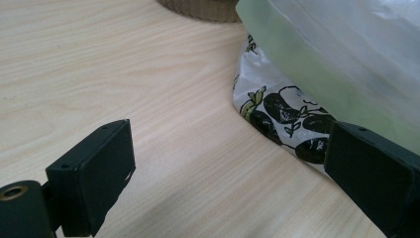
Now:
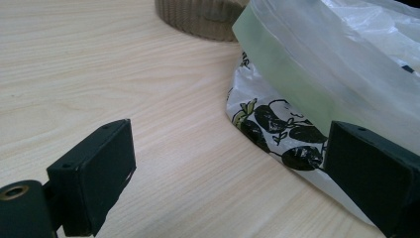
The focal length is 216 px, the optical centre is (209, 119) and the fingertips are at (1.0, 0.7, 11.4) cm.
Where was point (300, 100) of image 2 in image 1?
[315, 88]
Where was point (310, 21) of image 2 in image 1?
out of view
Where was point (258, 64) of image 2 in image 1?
[266, 49]
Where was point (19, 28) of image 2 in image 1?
[6, 22]
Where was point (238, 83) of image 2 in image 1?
[244, 71]
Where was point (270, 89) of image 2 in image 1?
[280, 75]
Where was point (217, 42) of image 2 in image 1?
[219, 24]
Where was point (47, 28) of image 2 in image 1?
[36, 20]
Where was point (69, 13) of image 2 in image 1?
[59, 1]
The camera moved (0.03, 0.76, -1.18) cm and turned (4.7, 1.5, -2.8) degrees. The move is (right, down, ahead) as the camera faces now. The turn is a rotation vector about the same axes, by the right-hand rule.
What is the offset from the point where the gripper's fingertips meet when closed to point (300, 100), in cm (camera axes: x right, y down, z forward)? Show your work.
In image 1: (315, 88)
Lens distortion: small, but the shift is too small to rely on once the turn is undone
Estimated depth ≈ 14.0 cm
Right of the camera = (x − centre x) × depth ÷ focal length = (300 − 209) × 14.0 ÷ 216 = 5.9 cm
Down from the camera = (y − centre y) × depth ÷ focal length = (100 − 119) × 14.0 ÷ 216 = -1.2 cm
Offset = (right, down, depth) − fingertips = (5.9, -1.2, 14.0) − (1.0, 0.7, 11.4) = (4.9, -1.9, 2.6) cm
Would the fingertips close on that exact spot? no
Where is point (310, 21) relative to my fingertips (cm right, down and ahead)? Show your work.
In image 1: out of view, so can't triangulate
Estimated depth ≈ 12.5 cm
Right of the camera = (x − centre x) × depth ÷ focal length = (310 − 209) × 12.5 ÷ 216 = 5.8 cm
Down from the camera = (y − centre y) × depth ÷ focal length = (21 − 119) × 12.5 ÷ 216 = -5.7 cm
Offset = (right, down, depth) − fingertips = (5.8, -5.7, 12.5) − (1.0, 0.7, 11.4) = (4.8, -6.4, 1.1) cm
Would the fingertips close on that exact spot? no
